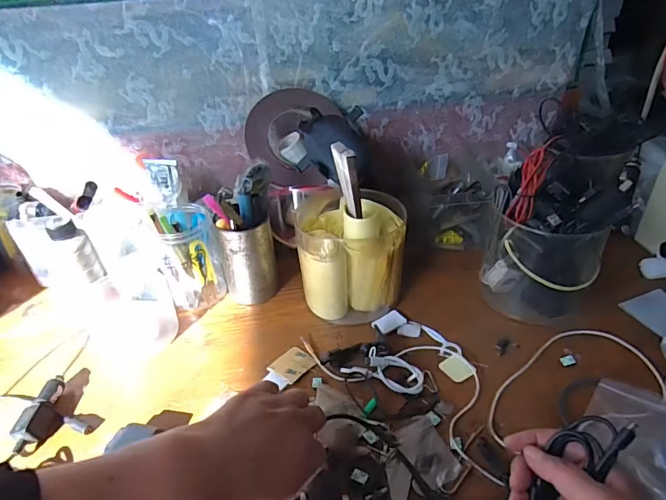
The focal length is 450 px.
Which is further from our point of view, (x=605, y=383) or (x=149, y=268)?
(x=149, y=268)

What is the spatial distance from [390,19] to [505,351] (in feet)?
1.463

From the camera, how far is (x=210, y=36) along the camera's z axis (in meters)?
0.578

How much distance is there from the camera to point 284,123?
645mm

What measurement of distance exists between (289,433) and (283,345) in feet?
0.773

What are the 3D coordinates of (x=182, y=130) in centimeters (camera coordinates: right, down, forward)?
(-21.2, -16.8, 63.4)

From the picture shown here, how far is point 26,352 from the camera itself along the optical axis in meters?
0.531

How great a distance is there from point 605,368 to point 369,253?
10.56 inches

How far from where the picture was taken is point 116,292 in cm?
57.7

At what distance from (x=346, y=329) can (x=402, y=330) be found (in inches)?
2.63

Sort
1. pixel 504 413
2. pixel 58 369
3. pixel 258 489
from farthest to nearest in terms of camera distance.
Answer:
pixel 58 369 > pixel 504 413 > pixel 258 489

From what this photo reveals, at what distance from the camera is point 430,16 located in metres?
0.606

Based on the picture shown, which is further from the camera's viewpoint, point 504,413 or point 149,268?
point 149,268

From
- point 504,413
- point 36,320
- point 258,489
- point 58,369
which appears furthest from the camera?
point 36,320

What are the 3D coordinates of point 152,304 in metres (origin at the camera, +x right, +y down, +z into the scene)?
(-0.229, 0.069, 0.573)

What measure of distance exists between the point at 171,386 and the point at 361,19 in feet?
1.671

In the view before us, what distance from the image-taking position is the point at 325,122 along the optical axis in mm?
549

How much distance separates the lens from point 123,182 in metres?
0.637

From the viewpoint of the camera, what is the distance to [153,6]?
552mm

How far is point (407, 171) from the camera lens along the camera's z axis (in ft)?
2.089

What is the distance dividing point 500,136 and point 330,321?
41.2 cm

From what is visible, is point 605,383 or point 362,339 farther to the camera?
point 362,339

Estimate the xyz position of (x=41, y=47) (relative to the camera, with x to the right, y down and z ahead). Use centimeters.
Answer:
(-36.1, -25.1, 55.7)
